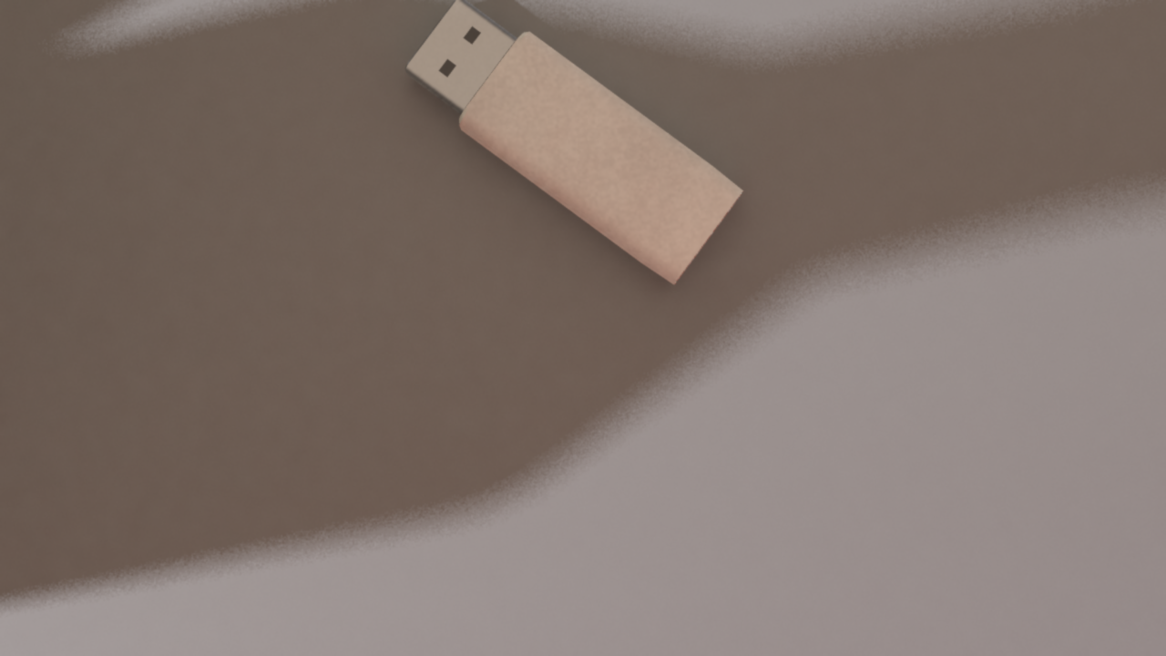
(1) For this image, determine the depth of the plug at (575, 138). Use inches. Answer in JSON.
Solution: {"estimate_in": 13.5}
(2) For this image, determine the depth of the point at (647, 265). Use inches. Answer in JSON.
Solution: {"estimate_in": 13.7}
(3) For this image, determine the depth of the point at (260, 199). Use inches. Answer in JSON.
Solution: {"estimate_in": 13.9}
